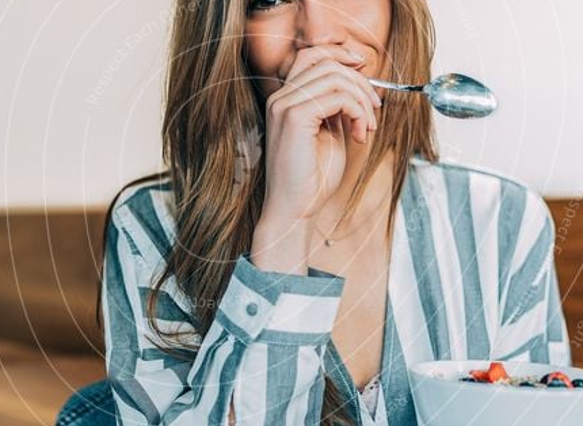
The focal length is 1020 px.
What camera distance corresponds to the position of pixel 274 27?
0.75m

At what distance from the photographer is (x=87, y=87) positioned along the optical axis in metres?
0.80

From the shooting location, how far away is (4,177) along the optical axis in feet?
2.68

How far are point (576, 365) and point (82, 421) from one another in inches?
16.0

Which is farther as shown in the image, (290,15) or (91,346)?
(91,346)

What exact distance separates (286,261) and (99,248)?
296 mm

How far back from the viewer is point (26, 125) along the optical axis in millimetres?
809

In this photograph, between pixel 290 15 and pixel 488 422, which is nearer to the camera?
pixel 488 422

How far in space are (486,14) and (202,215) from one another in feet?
0.89

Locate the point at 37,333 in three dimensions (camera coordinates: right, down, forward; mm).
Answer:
(-227, 107, 906)

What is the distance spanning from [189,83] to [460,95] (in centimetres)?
21

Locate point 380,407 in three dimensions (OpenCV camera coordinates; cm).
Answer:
(7, 14, 76)

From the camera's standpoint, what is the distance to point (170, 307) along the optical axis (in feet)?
2.48

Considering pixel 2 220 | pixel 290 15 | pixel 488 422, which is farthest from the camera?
pixel 2 220

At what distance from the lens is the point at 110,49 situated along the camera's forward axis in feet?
2.60

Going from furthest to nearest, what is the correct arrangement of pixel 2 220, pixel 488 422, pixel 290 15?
1. pixel 2 220
2. pixel 290 15
3. pixel 488 422

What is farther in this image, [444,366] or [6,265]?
[6,265]

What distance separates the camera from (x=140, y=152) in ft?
2.62

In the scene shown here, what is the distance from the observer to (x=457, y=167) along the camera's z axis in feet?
2.64

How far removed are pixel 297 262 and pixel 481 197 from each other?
183 mm

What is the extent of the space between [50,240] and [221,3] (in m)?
0.31

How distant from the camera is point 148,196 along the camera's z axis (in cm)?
78

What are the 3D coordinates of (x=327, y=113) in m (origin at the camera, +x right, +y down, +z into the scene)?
(0.03, -0.07, 0.73)
